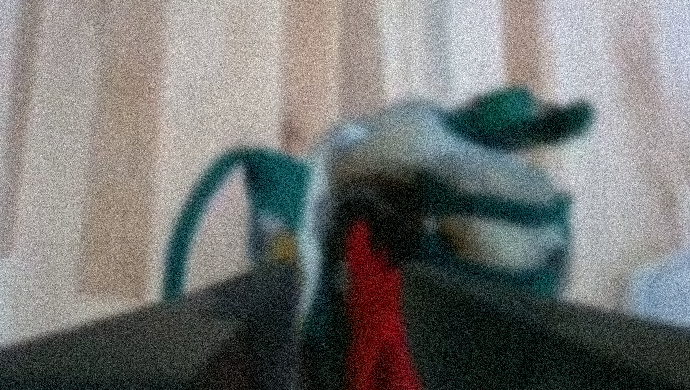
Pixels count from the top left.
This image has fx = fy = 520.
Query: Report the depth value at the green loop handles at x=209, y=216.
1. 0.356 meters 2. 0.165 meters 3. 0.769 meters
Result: 1
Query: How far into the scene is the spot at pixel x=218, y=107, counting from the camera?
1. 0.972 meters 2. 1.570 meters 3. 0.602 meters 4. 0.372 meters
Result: 4
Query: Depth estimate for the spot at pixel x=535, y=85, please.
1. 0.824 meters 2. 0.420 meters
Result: 2
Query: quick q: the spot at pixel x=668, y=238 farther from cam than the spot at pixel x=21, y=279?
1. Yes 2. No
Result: 1
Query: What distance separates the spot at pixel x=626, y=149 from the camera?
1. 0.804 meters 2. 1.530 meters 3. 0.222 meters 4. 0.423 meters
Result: 4
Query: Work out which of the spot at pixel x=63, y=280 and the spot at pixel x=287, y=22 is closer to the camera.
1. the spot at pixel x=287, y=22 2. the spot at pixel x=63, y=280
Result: 2
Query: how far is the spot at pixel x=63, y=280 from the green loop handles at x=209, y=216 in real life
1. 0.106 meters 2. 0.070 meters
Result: 1
